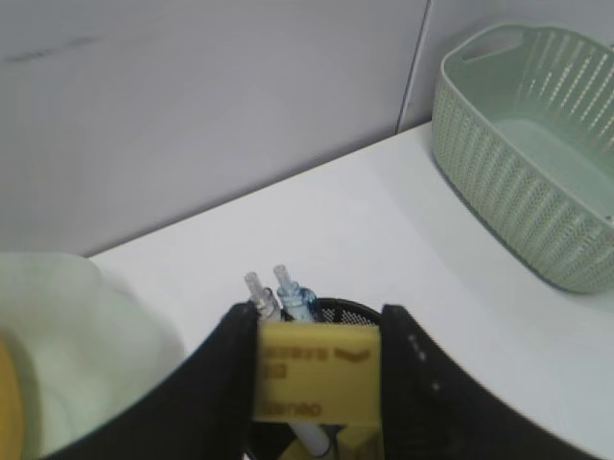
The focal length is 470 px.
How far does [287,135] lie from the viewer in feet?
1.207

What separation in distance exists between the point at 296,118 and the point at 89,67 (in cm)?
15.5

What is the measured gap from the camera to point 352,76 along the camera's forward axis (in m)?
0.357

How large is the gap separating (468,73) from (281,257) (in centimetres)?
21.6

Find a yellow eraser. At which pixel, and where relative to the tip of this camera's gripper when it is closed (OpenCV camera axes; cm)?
(317, 374), offset (0.0, 0.2, -1.0)

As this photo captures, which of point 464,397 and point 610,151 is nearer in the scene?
point 464,397

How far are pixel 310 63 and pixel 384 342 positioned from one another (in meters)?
0.256

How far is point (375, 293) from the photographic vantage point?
337mm

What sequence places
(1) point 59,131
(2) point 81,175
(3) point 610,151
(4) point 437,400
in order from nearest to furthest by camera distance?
(4) point 437,400, (1) point 59,131, (2) point 81,175, (3) point 610,151

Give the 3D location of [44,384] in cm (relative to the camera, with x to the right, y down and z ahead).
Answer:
(-15.9, 10.5, 28.8)

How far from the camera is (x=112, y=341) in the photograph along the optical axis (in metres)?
0.280

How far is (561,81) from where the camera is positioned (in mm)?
410

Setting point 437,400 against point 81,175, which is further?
point 81,175

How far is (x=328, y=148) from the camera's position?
0.409 metres

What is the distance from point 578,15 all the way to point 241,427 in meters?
0.494

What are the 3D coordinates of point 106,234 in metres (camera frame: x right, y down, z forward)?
(-0.145, 0.016, 0.341)

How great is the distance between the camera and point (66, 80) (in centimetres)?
24.3

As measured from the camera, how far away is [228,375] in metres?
0.086
